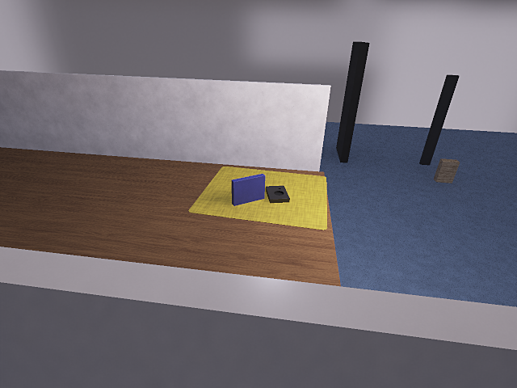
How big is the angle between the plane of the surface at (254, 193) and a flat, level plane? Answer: about 90°
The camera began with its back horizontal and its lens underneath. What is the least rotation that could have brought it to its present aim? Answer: about 61°
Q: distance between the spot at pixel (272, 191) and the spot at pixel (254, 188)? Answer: about 0.074 m
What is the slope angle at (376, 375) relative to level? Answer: about 90°
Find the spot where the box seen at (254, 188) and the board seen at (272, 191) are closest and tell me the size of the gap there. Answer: about 0.012 m
